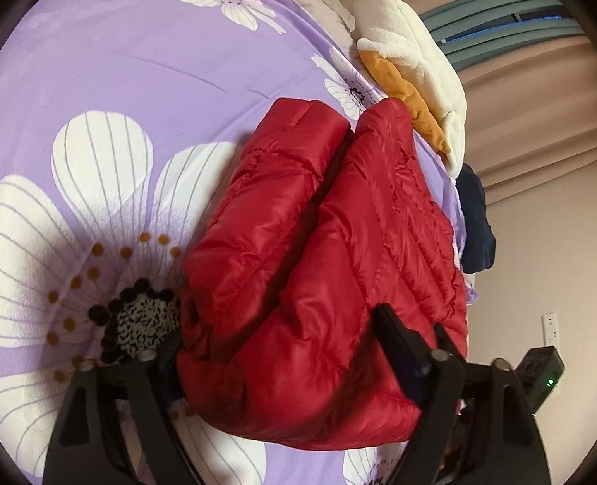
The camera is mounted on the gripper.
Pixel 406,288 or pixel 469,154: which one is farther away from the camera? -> Pixel 469,154
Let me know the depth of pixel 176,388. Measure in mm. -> About 67 millimetres
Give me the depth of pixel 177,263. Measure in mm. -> About 112 millimetres
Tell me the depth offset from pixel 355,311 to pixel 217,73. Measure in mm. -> About 72 millimetres
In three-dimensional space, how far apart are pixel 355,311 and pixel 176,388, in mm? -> About 78 millimetres
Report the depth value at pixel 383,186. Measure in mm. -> About 120 millimetres
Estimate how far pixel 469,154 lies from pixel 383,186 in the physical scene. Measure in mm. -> About 1478 millimetres
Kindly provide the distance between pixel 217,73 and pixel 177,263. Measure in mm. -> About 173 millimetres
